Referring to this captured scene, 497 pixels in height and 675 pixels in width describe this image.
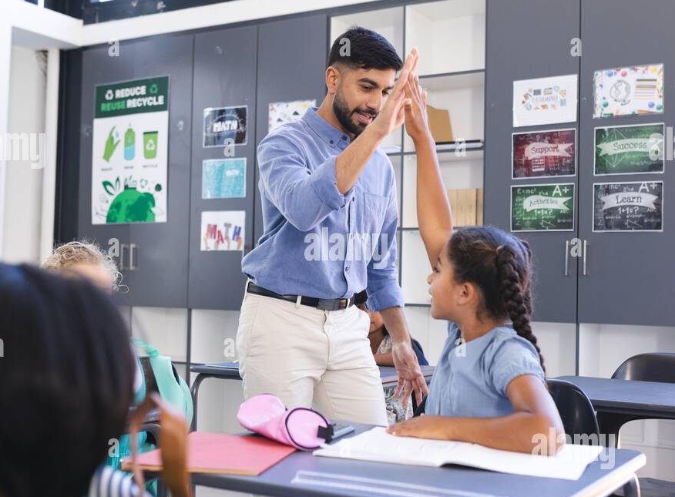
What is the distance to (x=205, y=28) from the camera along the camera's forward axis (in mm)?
5365

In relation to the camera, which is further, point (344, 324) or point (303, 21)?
point (303, 21)

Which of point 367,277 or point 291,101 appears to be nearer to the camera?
point 367,277

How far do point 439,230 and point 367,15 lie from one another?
2.99 meters

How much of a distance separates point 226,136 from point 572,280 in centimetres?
218

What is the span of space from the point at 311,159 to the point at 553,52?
2222 millimetres

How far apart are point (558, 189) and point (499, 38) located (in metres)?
0.80

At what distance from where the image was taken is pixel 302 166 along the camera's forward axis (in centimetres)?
233

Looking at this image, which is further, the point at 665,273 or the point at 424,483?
the point at 665,273

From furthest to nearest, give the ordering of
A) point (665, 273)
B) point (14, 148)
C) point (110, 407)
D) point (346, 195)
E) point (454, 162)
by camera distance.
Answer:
1. point (14, 148)
2. point (454, 162)
3. point (665, 273)
4. point (346, 195)
5. point (110, 407)

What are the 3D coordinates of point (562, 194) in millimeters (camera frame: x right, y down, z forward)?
(1040, -249, 4168)

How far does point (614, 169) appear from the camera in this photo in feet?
13.3

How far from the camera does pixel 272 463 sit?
1.51 metres

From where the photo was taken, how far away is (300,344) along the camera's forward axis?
2.28 m

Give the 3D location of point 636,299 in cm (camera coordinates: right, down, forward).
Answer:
(132, 23, 396)

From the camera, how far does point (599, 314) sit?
402cm

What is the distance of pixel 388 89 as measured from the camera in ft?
7.80

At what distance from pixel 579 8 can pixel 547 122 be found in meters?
0.53

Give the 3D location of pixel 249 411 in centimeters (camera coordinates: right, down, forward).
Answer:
(-17, 32, 173)

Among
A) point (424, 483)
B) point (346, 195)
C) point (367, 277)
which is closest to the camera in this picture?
point (424, 483)

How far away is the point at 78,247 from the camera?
104 inches

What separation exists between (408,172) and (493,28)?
88 centimetres

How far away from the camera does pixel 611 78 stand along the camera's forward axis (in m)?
4.07
